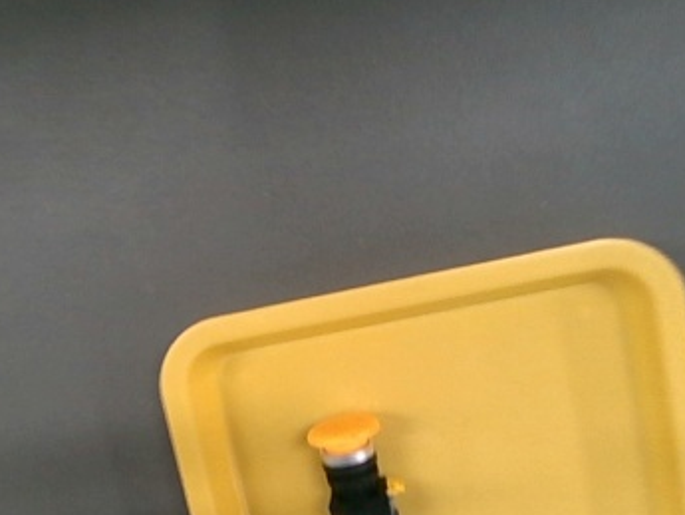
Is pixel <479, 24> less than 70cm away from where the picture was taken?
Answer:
yes
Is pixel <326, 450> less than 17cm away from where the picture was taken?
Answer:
no
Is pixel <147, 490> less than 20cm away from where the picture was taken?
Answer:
no
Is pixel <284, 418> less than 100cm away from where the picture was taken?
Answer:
yes
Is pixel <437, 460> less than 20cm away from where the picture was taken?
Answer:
no
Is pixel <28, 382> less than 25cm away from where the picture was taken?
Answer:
no
